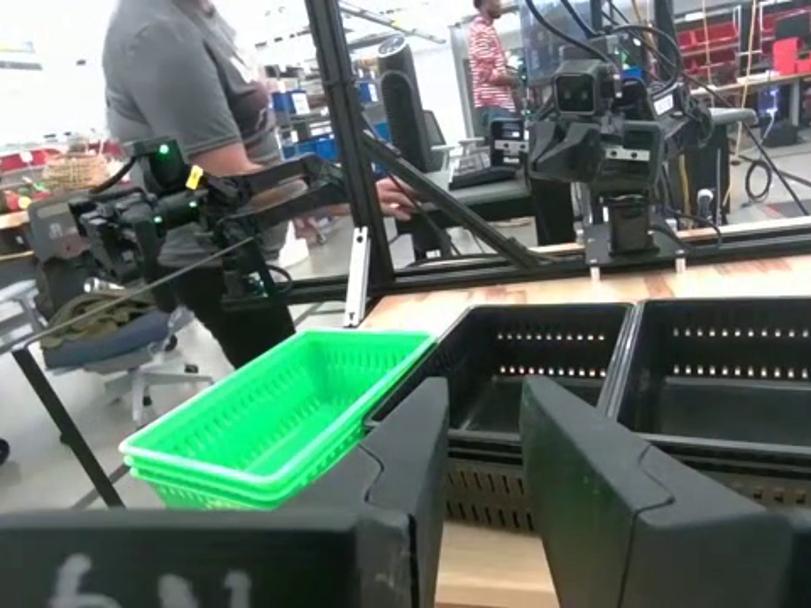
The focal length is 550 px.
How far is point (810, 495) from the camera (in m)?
0.196
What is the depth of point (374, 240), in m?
0.791
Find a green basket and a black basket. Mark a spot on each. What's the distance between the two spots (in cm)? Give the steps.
Green basket: pixel (249, 441), depth ≈ 36.6 cm
Black basket: pixel (762, 387), depth ≈ 33.9 cm
Difference across the image ≈ 32.9 cm
Depth difference = 36.6 - 33.9 = 2.7 cm
Straight-line distance = √(difference across the image² + depth difference²) = √(32.9² + 2.7²) = 33.0 cm
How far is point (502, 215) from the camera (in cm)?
129.6
